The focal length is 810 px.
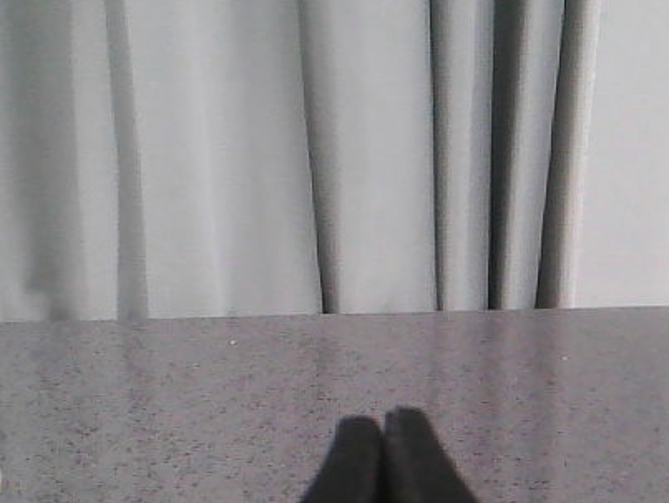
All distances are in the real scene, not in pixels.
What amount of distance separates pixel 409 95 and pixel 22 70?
326mm

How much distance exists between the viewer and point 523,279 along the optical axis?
30.88 inches

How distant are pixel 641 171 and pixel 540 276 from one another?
14.0 centimetres

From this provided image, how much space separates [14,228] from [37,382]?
0.523 ft

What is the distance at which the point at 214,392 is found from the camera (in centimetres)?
62.1

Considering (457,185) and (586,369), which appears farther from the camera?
(457,185)

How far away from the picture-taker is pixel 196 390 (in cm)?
62.4

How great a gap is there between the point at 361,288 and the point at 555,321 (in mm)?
187

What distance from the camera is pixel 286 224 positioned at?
2.468 ft

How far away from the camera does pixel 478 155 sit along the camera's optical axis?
29.33 inches

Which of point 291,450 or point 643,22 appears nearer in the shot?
point 291,450

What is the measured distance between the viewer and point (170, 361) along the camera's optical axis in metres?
0.677

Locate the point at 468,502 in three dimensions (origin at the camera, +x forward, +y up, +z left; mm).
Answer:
(88, -27, -15)

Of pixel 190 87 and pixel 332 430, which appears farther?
pixel 190 87

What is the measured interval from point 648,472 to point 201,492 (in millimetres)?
273

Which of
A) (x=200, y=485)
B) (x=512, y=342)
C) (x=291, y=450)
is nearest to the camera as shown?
(x=200, y=485)

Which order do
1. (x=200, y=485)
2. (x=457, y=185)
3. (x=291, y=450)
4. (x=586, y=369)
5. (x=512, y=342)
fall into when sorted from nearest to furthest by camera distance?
(x=200, y=485) → (x=291, y=450) → (x=586, y=369) → (x=512, y=342) → (x=457, y=185)

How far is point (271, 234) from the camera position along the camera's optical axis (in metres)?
0.753

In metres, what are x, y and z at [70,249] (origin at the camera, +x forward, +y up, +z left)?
(0.763, 0.002, 0.239)

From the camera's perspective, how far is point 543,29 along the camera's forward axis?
71.9 centimetres

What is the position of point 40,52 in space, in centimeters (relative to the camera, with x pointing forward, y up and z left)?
(70.7, 16.7, 24.6)

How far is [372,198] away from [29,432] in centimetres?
35.2

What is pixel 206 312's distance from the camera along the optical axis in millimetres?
778
